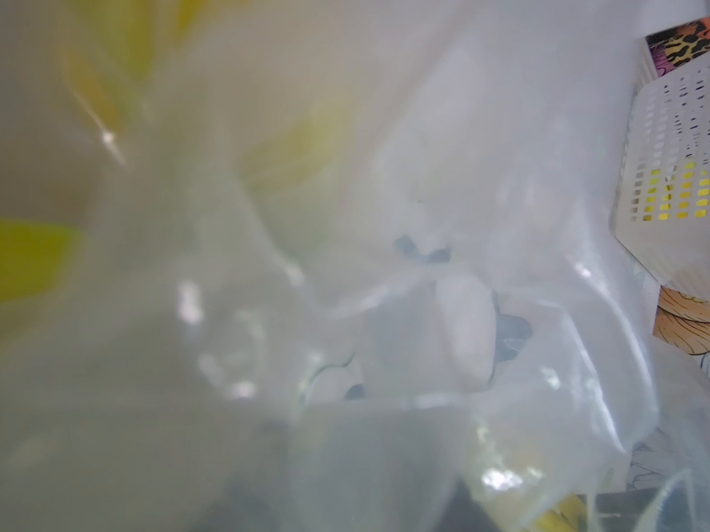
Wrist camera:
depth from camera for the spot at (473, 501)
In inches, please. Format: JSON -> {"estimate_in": 9.4}
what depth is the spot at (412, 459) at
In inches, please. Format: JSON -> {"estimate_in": 3.2}
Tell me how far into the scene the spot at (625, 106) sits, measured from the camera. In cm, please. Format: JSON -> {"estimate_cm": 37.7}
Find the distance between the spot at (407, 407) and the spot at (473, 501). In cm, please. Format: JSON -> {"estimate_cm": 11.2}
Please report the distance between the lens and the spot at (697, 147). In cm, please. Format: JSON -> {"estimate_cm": 31.6}
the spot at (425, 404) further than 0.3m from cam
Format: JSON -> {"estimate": false}
